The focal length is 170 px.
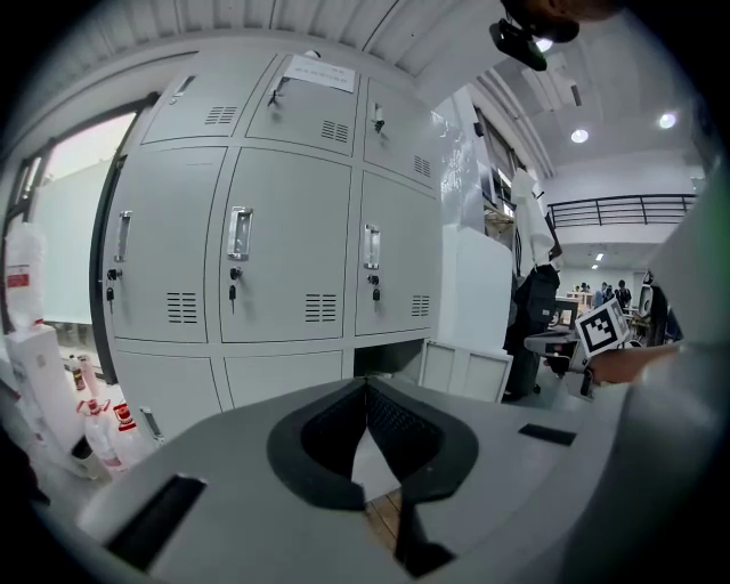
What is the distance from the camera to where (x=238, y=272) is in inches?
11.49

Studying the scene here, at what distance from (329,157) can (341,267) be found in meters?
0.27

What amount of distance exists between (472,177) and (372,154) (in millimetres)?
678

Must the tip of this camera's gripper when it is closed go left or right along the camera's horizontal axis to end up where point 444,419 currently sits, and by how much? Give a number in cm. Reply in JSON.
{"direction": "right", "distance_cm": 2.6}

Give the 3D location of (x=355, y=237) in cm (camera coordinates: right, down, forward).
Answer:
(-1.9, -13.3, 39.3)

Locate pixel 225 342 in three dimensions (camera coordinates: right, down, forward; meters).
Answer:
(-0.280, 0.099, 0.287)

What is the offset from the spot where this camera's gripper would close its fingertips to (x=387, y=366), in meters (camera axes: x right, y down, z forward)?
(0.100, 0.276, 0.631)

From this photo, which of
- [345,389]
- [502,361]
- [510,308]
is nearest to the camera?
[345,389]

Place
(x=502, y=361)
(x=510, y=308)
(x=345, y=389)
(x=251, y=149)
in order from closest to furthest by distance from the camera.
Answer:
(x=345, y=389) → (x=251, y=149) → (x=502, y=361) → (x=510, y=308)

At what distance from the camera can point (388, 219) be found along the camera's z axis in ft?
1.40

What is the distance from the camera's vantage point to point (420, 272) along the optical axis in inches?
19.18

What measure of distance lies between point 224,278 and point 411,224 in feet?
1.56

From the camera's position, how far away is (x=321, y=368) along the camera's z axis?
1.245 ft

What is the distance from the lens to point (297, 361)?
354 mm

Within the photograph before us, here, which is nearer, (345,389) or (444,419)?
(444,419)

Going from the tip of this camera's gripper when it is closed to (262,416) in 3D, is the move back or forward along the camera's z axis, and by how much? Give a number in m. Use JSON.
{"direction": "back", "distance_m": 0.049}

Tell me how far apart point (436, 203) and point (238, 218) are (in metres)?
0.55

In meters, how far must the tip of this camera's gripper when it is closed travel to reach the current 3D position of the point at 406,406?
0.04

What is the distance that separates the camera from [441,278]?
528 millimetres

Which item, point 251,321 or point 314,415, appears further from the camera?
point 251,321

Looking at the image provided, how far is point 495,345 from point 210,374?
1019mm

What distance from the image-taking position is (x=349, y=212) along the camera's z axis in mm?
382

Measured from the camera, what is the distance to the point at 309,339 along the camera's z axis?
0.36 m

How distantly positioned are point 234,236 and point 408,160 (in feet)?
1.72

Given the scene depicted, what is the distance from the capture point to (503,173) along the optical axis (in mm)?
2353

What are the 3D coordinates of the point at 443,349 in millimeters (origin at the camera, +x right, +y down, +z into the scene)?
(244, 170, 487)

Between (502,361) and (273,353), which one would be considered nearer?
(273,353)
